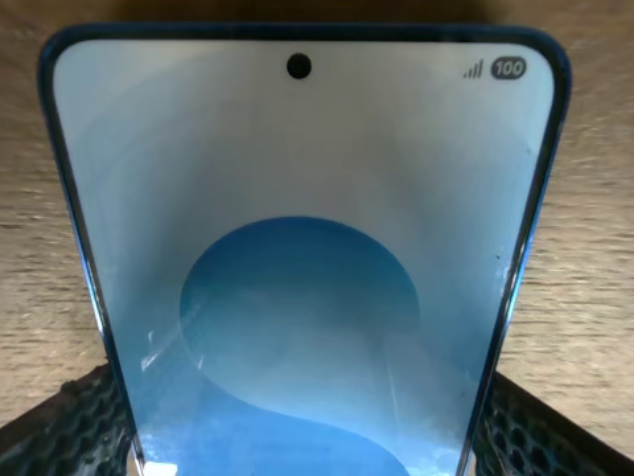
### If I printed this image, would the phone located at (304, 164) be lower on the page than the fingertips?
No

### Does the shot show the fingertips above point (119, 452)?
Yes

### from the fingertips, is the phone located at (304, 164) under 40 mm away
No

